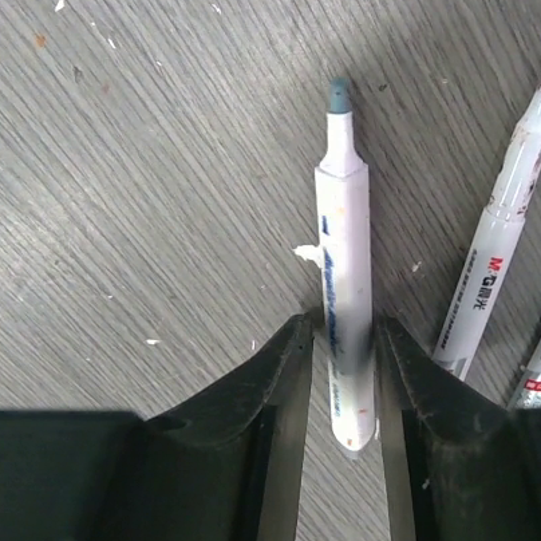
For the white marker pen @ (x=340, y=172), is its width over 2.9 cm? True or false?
False

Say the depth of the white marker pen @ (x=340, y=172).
Its depth is about 11.8 cm.

